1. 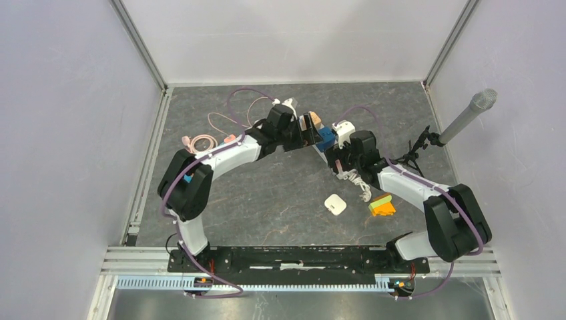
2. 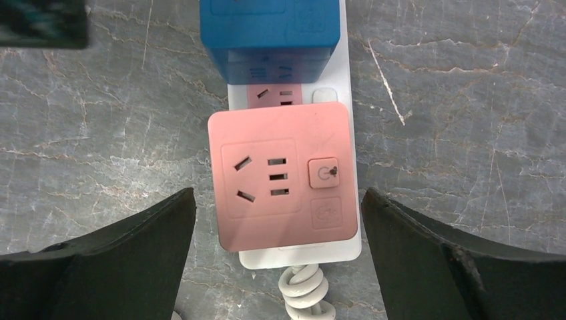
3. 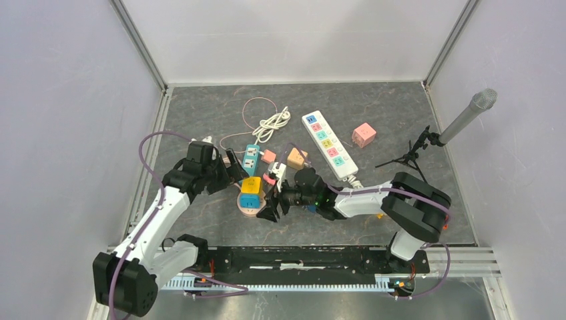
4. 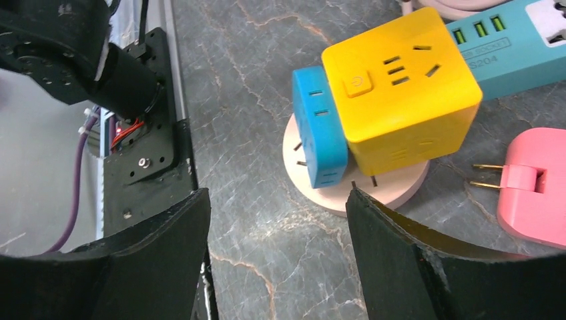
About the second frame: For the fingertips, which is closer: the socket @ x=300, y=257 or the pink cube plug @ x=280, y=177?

The nearer one: the pink cube plug.

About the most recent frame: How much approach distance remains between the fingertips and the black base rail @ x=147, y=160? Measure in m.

About 0.105 m, forward only.

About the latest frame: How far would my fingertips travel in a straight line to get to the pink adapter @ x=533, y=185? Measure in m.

About 0.144 m.

